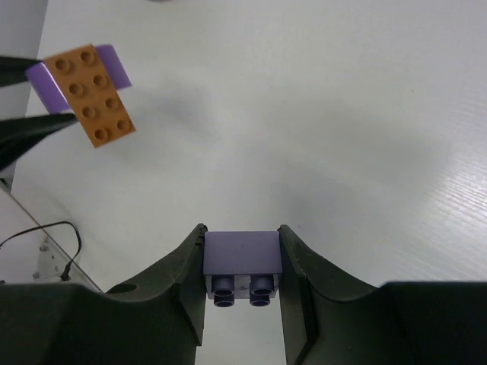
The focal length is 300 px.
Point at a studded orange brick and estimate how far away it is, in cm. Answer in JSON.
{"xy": [78, 71], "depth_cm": 19.1}
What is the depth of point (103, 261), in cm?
46.2
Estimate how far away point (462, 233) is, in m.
0.233
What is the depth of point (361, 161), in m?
0.269
